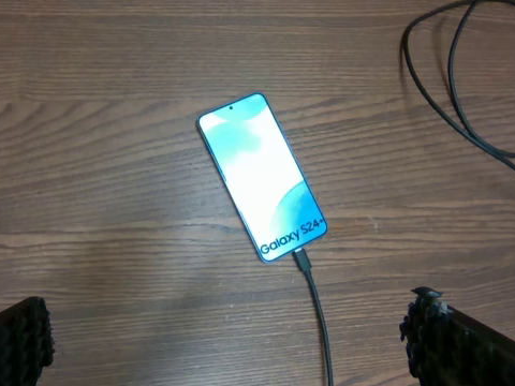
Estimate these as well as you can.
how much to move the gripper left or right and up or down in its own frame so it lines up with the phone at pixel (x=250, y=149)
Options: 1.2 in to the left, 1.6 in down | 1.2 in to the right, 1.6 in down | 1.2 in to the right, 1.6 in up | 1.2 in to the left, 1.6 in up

1.2 in to the right, 1.6 in down

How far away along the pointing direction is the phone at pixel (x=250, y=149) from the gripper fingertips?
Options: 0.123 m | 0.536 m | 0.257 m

0.257 m

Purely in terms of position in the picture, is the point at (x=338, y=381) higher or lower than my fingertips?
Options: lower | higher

lower

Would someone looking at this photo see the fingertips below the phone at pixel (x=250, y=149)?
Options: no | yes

yes

